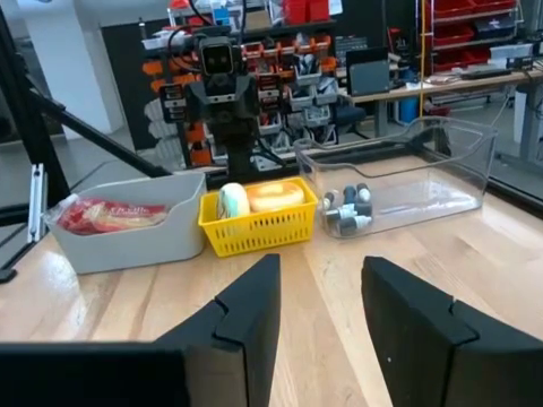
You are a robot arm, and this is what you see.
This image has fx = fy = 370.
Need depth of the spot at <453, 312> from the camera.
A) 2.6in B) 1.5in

A

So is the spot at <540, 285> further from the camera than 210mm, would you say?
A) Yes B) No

A

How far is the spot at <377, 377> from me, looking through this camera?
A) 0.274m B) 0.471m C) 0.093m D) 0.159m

A

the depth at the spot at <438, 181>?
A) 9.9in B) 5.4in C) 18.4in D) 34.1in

C

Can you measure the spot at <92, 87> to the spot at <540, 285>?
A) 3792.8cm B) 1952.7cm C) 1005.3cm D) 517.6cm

D

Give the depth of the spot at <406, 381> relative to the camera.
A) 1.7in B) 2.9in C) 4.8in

B

